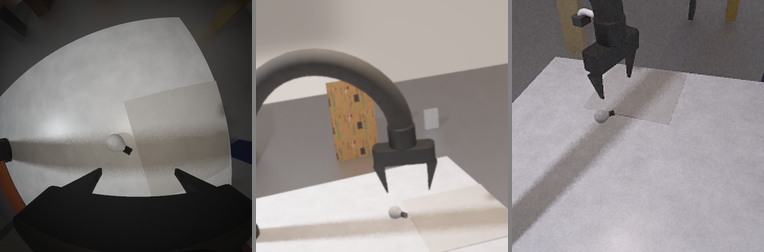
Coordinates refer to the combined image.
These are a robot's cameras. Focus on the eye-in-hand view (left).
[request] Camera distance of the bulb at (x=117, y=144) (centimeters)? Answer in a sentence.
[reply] The bulb at (x=117, y=144) appears at a camera distance of 23.0 cm.
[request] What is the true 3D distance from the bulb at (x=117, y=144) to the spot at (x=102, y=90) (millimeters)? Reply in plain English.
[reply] Straight-line distance, the bulb at (x=117, y=144) to the spot at (x=102, y=90): 129 mm.
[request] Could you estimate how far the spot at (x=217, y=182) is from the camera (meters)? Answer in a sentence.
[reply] In camera coordinates, the spot at (x=217, y=182) has a depth of 0.265 m.
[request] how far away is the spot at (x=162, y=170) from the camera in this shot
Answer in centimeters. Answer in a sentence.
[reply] The distance between the lens and the spot at (x=162, y=170) is 26.5 cm.
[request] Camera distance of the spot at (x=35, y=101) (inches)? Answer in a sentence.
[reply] The spot at (x=35, y=101) is at a depth of 10.6 in.
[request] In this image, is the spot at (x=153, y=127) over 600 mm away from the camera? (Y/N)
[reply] N
